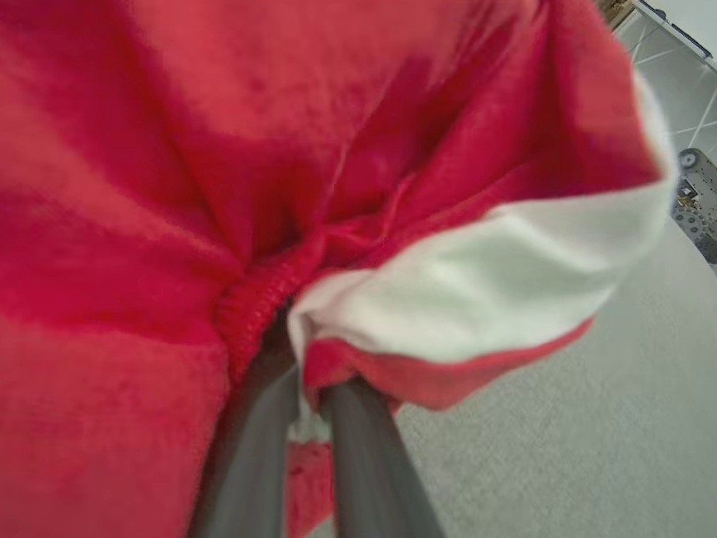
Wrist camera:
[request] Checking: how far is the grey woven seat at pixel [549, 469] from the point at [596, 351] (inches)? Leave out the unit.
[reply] 4.2
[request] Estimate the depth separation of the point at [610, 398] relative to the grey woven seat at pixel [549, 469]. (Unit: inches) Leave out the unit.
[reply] 2.4
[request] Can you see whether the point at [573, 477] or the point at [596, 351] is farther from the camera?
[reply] point at [596, 351]
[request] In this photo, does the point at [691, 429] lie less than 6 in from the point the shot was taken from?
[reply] no
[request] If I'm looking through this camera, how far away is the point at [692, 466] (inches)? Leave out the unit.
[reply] 10.4
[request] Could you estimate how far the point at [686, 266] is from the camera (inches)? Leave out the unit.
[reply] 21.2
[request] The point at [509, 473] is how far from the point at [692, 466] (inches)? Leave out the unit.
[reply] 6.7
